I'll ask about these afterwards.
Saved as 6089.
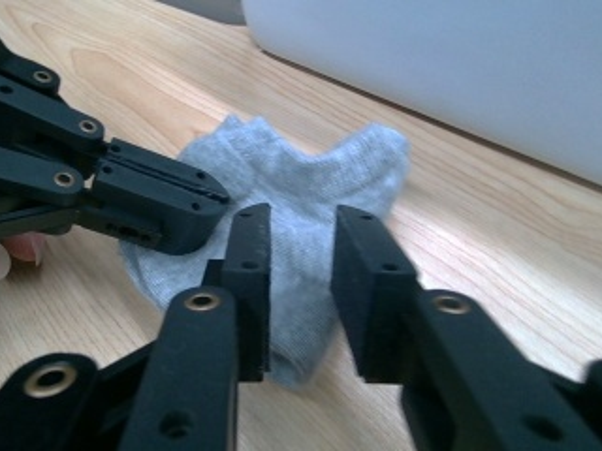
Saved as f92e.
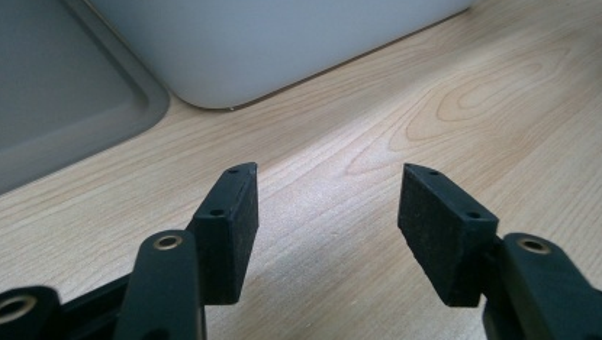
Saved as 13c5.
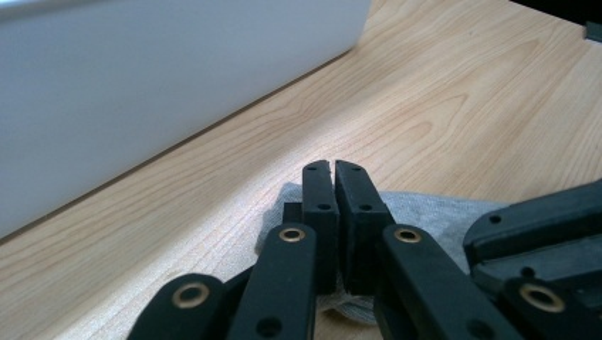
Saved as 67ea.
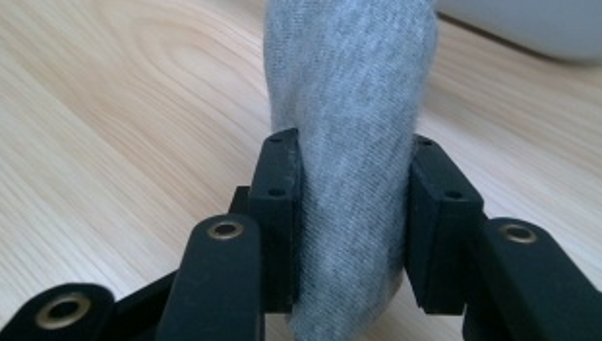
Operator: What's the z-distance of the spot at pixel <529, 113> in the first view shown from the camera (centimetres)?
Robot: Around 15.2 cm.
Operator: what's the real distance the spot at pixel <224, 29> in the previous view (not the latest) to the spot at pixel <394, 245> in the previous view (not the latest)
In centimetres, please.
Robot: 11.3 cm or so.
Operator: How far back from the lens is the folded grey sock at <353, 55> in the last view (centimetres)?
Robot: Around 8.2 cm.
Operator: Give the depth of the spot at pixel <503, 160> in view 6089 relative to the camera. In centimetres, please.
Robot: Somewhere near 17.0 cm.
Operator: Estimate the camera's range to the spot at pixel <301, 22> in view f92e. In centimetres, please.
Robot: 15.8 cm or so.
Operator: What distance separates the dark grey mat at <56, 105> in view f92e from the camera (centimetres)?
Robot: Roughly 15.8 cm from the viewpoint.
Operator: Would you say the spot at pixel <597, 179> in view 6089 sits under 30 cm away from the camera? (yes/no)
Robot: yes
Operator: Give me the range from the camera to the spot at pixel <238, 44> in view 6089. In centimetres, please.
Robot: 23.5 cm.
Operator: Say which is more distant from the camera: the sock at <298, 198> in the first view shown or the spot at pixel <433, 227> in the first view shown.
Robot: The spot at pixel <433, 227> in the first view shown is more distant.
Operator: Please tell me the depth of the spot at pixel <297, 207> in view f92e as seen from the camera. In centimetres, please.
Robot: That's 13.8 cm.
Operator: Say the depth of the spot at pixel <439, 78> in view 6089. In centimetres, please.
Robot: 16.5 cm or so.
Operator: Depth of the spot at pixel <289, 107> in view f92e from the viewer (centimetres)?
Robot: 17.9 cm, roughly.
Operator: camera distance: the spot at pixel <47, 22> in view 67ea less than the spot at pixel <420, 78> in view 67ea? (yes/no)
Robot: no
